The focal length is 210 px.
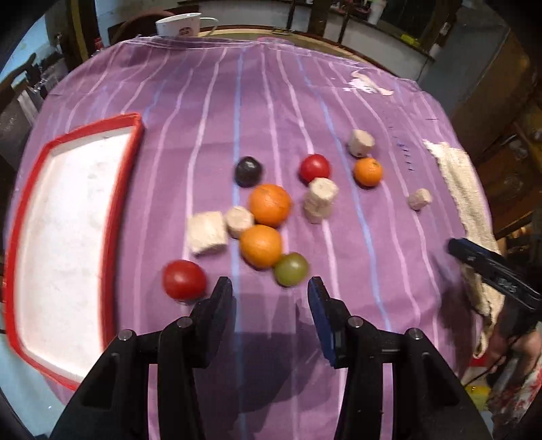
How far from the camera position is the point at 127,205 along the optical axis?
17.0 centimetres

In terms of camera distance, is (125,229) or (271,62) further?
(271,62)

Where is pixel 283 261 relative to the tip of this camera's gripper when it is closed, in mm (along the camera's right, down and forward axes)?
(10, -10, 23)

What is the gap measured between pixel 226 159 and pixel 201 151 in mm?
30

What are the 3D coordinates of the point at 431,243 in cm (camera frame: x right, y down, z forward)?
(20.2, 1.9, 20.3)

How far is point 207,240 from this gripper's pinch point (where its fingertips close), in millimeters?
56

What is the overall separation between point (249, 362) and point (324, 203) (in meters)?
0.141

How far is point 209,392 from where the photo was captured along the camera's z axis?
121 mm

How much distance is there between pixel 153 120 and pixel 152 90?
3.66 inches

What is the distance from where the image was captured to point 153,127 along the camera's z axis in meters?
0.208

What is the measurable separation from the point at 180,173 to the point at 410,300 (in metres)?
0.267

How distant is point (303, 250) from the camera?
6.98 inches

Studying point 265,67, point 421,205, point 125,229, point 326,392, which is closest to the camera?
point 326,392

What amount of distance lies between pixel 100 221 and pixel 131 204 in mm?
42

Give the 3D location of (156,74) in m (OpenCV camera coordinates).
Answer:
(-0.212, -0.287, 0.267)

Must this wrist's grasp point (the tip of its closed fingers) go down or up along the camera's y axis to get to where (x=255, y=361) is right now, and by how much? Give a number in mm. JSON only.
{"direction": "down", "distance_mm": 68}

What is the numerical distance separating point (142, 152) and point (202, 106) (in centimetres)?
10.2

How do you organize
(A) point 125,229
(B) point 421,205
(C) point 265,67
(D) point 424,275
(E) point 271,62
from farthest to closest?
(E) point 271,62 → (C) point 265,67 → (B) point 421,205 → (D) point 424,275 → (A) point 125,229

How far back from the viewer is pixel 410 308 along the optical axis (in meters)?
0.164

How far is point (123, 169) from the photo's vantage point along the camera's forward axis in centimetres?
15.6

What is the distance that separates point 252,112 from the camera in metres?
0.237

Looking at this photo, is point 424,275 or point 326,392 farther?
point 424,275

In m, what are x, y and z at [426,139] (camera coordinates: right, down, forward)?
(0.316, -0.178, 0.304)

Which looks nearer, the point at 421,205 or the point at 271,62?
the point at 421,205

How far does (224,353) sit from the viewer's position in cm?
13.6

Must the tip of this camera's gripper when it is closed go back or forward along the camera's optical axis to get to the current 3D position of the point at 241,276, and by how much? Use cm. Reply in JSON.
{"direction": "forward", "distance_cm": 3.3}

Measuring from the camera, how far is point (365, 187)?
0.216m
